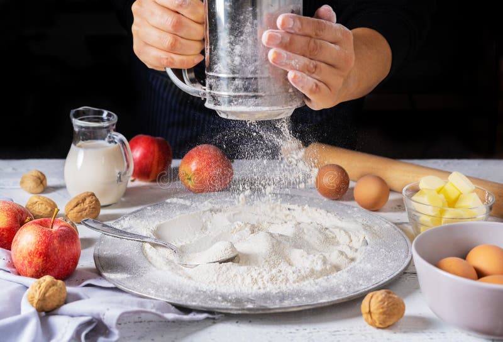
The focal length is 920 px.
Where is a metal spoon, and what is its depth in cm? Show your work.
Location: (148, 239)
Edge pixels: (80, 222), (232, 259)
Size in the image = sqrt((232 - 80)**2 + (259 - 222)**2) = 156 px
Actual size ~ 17.8 cm
Distance from the camera = focal length * actual size / size in the image = 920 * 17.8 / 156 = 105.0 cm
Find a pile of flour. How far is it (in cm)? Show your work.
Location: (258, 245)
Edge pixels: (145, 249), (362, 241)
Size in the image = sqrt((362 - 145)**2 + (249 - 241)**2) = 217 px
Actual size ~ 24.7 cm
Distance from the camera = focal length * actual size / size in the image = 920 * 24.7 / 217 = 104.7 cm
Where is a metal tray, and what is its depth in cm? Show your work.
Location: (300, 298)
Edge pixels: (94, 260), (409, 263)
Size in the image = sqrt((409 - 94)**2 + (263 - 260)**2) = 315 px
Actual size ~ 33.4 cm
Distance from the camera = focal length * actual size / size in the image = 920 * 33.4 / 315 = 97.5 cm
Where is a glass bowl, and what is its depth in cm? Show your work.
Location: (441, 214)
Edge pixels: (407, 211), (491, 208)
Size in the image = sqrt((491 - 407)**2 + (211 - 208)**2) = 84 px
Actual size ~ 9.8 cm
Distance from the camera = focal length * actual size / size in the image = 920 * 9.8 / 84 = 107.3 cm
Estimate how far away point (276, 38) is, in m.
0.920
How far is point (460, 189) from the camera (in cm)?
106.4
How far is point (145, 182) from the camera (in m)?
1.334
